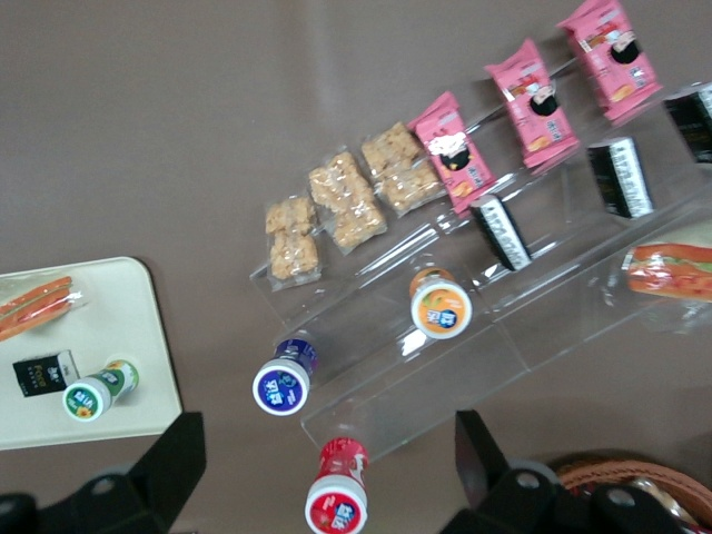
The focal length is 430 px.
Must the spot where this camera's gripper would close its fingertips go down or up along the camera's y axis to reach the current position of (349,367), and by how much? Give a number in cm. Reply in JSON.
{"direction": "down", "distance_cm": 8.5}

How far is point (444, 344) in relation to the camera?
1.897ft

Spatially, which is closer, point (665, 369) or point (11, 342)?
point (665, 369)

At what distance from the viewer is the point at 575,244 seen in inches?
21.23

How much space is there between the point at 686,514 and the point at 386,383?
1.443ft

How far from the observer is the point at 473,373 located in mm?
579

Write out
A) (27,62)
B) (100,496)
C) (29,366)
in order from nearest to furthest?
(100,496) → (27,62) → (29,366)

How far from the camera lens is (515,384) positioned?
0.585 metres

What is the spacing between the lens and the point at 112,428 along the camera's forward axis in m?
0.643

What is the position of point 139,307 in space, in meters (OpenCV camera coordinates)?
(-0.314, 0.057, 0.605)

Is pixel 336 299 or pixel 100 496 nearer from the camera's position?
pixel 100 496

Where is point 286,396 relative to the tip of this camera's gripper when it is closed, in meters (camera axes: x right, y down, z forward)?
(-0.064, 0.075, 0.272)

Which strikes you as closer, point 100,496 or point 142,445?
point 100,496

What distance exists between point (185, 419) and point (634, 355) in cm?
60.5

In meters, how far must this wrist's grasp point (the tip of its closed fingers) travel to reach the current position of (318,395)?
0.471

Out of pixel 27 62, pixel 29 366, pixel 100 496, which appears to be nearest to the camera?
pixel 100 496

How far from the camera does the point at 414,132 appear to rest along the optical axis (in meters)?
0.515

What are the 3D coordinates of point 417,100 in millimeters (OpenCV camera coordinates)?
(70, -206, 528)

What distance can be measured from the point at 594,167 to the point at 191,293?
0.518 meters

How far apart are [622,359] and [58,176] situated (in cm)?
80.2

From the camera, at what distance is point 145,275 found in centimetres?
59.4

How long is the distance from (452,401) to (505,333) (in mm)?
117

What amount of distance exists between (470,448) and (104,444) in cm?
71.6

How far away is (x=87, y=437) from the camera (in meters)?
0.650

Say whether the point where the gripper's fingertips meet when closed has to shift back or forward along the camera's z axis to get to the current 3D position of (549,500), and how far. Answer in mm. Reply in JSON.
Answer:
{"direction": "back", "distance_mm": 65}

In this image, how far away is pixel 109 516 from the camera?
0.086 metres

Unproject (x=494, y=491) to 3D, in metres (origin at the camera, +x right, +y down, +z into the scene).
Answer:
(0.029, 0.049, 0.094)
